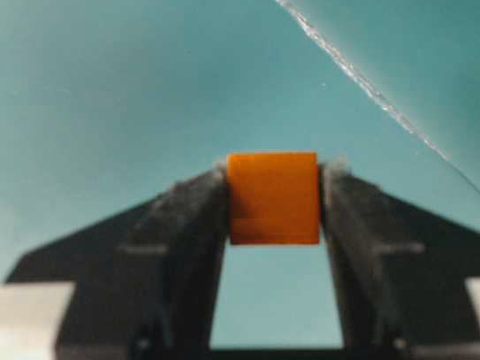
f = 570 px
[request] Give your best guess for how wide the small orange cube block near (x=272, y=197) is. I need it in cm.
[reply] Side to side, the width of the small orange cube block near (x=272, y=197) is about 2.2 centimeters.
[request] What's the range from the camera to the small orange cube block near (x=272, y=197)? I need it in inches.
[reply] In this image, the depth of the small orange cube block near (x=272, y=197) is roughly 5.4 inches.
